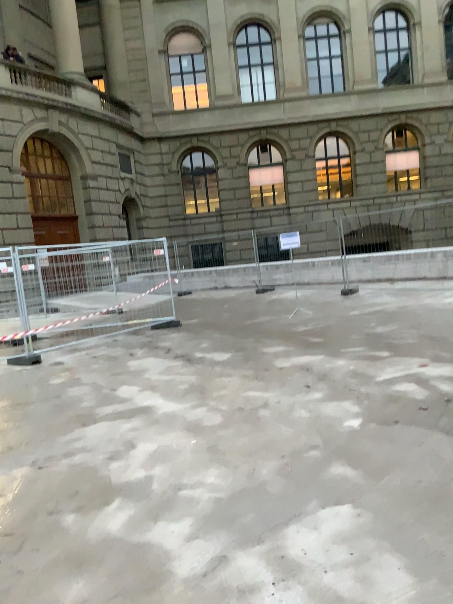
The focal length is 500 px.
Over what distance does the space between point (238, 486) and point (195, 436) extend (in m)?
1.01

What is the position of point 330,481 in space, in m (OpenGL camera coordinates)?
(0.63, -1.12, -3.02)

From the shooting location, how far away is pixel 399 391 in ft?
14.9

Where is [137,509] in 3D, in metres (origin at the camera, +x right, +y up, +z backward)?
(-0.52, -1.26, -2.94)

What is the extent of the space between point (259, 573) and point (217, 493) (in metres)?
0.84

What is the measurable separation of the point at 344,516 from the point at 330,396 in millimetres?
2106

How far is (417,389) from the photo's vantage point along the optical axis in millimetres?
4547

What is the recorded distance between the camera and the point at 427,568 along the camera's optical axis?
7.01 ft

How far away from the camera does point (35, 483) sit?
138 inches

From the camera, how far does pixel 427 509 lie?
2.59m

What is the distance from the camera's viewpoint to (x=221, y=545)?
2.47m

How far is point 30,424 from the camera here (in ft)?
16.1

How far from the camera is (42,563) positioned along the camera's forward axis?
248 centimetres

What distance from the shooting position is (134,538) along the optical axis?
2629mm

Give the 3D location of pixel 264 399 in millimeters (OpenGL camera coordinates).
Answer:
(378, -1006, -4875)
